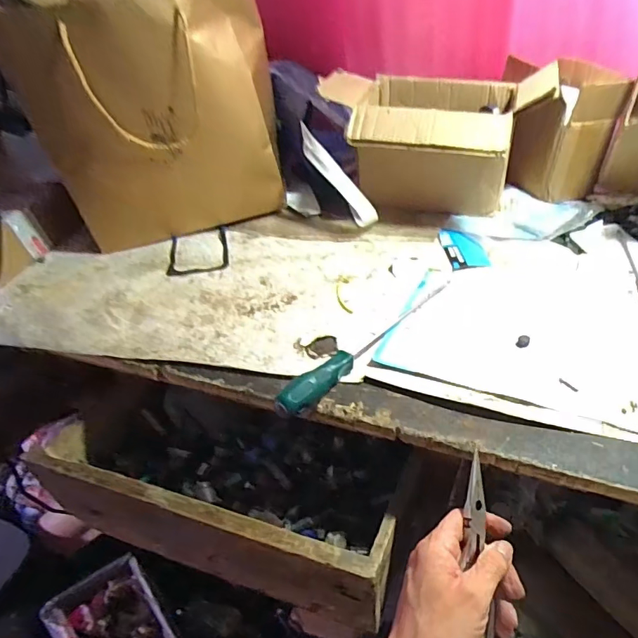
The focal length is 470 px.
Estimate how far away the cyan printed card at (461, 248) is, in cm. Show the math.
Opposite edges: (439, 232), (490, 264)
Real span parallel to the image plane ≈ 8.4 cm
Span in the image = sqrt((490 - 439)^2 + (264 - 232)^2) = 60 px
Distance = focal length * real span / span in the image = 470 * 8.4 / 60 = 65.8 cm
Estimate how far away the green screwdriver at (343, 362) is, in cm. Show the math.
Opposite edges: (295, 415), (446, 278)
Real span parallel to the image plane ≈ 21.7 cm
Span in the image = sqrt((446 - 295)^2 + (415 - 278)^2) = 204 px
Distance = focal length * real span / span in the image = 470 * 21.7 / 204 = 50.0 cm
